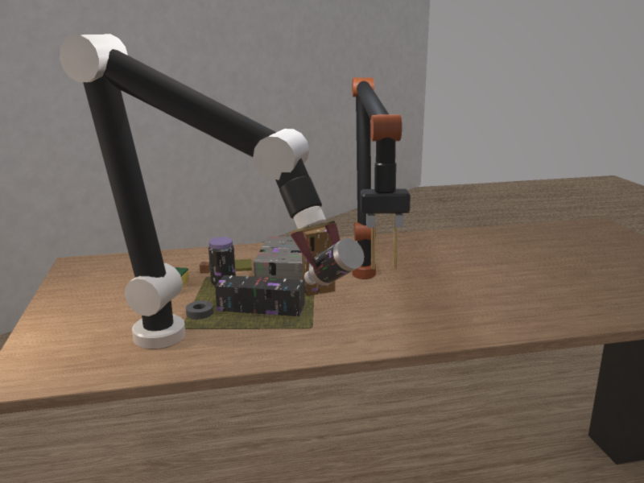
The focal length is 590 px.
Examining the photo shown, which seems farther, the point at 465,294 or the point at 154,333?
the point at 465,294

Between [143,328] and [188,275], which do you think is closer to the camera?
[143,328]

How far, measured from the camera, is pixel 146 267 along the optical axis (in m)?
1.30

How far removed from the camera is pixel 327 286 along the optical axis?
1.61 metres

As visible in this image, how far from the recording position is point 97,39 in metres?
1.17

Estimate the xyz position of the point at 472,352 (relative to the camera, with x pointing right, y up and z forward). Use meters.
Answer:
(0.341, -0.250, 1.340)

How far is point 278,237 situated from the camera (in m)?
1.89

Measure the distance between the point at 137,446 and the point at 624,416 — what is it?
1.93 m

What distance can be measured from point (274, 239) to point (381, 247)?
0.36 metres

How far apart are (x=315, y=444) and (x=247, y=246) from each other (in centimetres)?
97.5

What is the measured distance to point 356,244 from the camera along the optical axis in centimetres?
117.0

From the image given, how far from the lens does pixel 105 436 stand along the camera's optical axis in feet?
8.23

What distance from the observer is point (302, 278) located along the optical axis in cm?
169.1

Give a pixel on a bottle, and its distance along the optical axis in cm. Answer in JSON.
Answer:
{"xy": [336, 262], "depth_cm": 114.5}

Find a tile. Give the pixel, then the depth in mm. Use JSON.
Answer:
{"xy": [243, 265], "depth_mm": 1795}

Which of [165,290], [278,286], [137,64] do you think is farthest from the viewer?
[278,286]

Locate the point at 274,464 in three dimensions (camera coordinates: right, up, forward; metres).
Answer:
(-0.186, -0.879, 2.343)

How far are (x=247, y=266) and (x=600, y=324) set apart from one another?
3.202 feet

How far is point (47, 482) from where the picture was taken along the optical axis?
2255 mm

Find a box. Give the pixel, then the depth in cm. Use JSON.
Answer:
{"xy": [260, 295], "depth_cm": 148.5}
